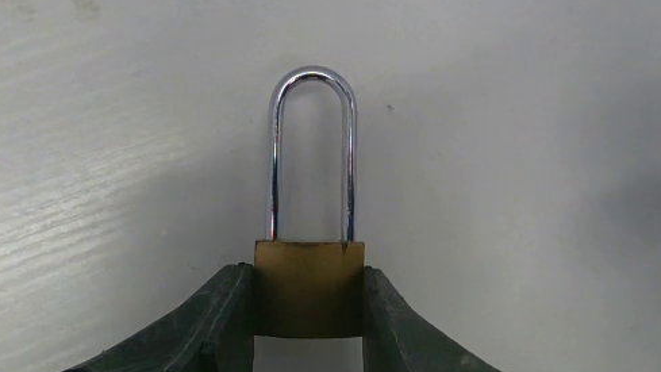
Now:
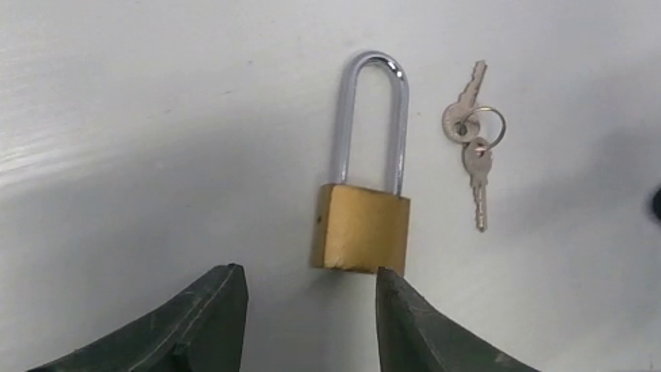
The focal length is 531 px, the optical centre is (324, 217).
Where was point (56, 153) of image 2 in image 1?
[59, 226]
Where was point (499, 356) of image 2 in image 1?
on the gripper
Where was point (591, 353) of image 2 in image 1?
out of view
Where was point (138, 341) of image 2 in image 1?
on the gripper
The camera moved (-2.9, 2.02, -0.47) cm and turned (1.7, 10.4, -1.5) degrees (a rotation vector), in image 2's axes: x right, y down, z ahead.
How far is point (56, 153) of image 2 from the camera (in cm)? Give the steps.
Same point in image 1: (59, 226)
Lens distortion: small
Without the rotation = (59, 226) rotated by (-1.7, -10.4, 1.5) degrees = (-76, 235)
Shift in x = -76 - 56 = -132 px
Pixels from centre = -76 - 324 = -400 px
Depth = (focal length · move right - pixels from centre · move ahead) / shift = (531 · (-2.9) - (-400) · (-0.47)) / (-132) = (-1539.9 - 188) / (-132) = -1727.9 / (-132) = 13.1 cm
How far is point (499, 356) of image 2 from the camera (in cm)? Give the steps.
Same point in image 1: it moves with the camera, so can't triangulate
Estimated depth ≈ 8.3 cm
